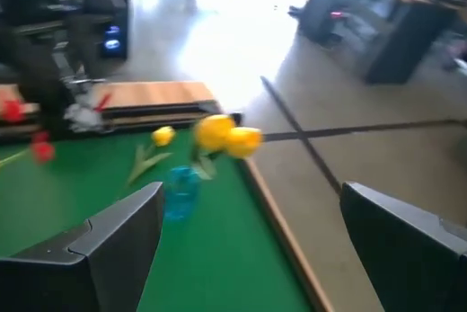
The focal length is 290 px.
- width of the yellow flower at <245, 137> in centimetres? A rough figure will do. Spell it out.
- Four centimetres.
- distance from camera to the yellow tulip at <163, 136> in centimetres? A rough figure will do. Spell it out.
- Sixty-four centimetres.
